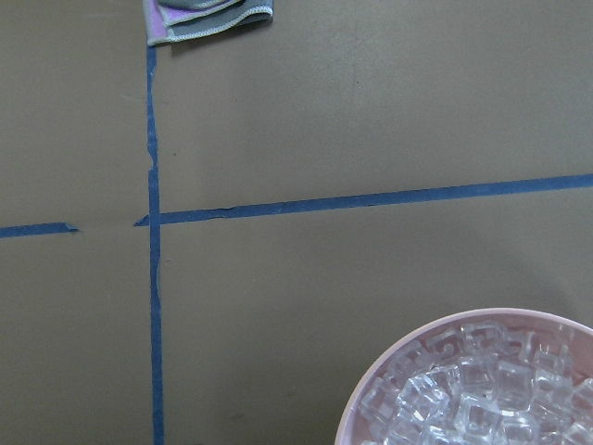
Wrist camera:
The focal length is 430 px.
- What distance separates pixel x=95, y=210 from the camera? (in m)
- 0.395 m.
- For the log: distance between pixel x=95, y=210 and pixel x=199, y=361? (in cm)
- 16.7 cm.
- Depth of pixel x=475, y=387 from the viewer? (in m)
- 0.285 m.
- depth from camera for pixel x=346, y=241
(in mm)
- 362 mm.
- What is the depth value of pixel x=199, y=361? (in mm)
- 367 mm.
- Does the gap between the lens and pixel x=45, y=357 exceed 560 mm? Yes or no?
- No.
